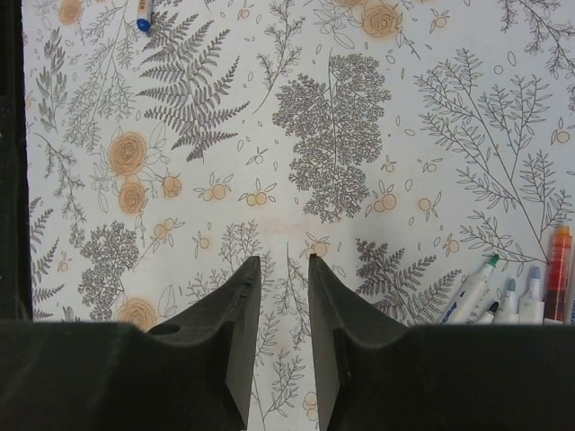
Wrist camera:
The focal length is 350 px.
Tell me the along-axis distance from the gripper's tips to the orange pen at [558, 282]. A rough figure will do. 26 millimeters.
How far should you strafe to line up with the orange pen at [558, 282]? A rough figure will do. Right 165 millimeters.
